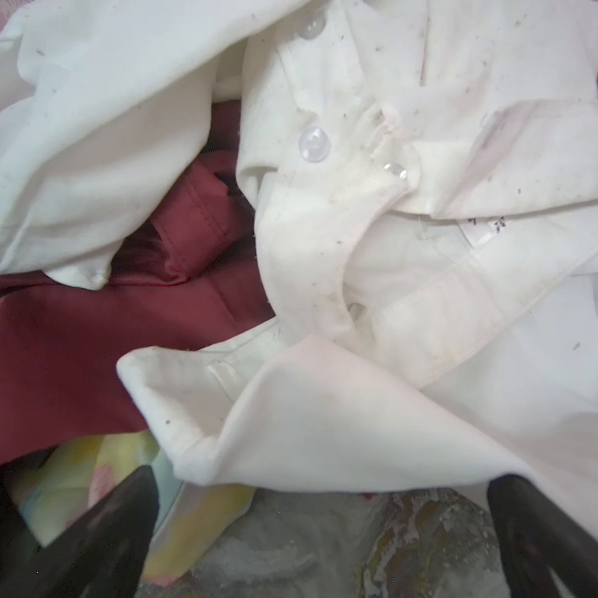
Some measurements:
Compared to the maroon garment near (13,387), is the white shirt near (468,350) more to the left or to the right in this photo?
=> Right.
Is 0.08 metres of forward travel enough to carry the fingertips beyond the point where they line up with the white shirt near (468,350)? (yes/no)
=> Yes.
